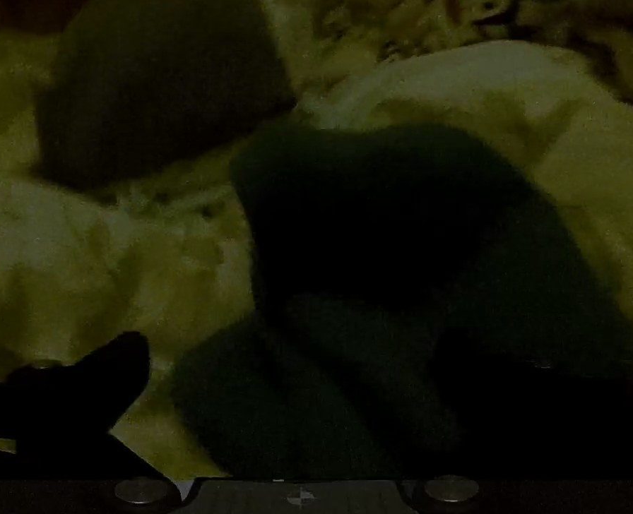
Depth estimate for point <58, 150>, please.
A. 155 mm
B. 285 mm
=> B
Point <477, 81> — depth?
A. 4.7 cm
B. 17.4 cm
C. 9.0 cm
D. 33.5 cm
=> D
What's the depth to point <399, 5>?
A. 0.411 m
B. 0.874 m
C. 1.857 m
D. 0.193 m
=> A
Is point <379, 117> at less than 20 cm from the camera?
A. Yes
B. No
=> B
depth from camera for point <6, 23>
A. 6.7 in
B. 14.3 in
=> B
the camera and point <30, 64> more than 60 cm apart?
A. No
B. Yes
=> A
